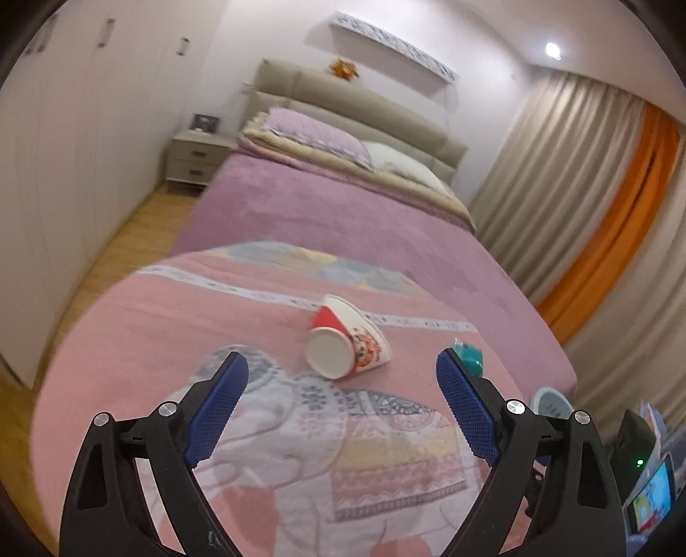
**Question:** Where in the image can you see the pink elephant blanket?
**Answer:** x=180, y=326

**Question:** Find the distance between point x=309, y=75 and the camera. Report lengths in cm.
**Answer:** 138 cm.

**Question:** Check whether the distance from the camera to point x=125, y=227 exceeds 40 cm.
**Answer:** Yes.

